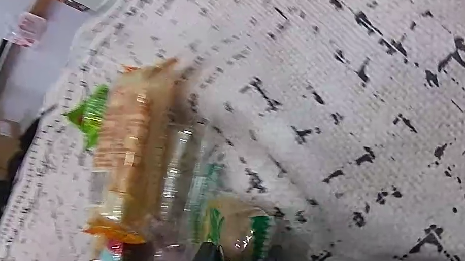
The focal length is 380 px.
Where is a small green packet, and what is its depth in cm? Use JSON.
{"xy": [86, 116], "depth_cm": 27.6}
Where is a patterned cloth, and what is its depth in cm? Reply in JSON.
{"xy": [405, 41], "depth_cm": 13.6}
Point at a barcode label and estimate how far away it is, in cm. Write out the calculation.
Position in the image: (98, 176)
Edge pixels: (97, 205), (100, 169)
Apparent size = √((100 - 97)² + (205 - 169)²) = 36 px
Physical size ≈ 1.9 cm
Distance from the camera = focal length × physical size / apparent size = 380 × 1.9 / 36 = 20.1 cm
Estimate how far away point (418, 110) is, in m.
0.131
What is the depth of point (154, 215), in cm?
19.1
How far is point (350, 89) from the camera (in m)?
0.154
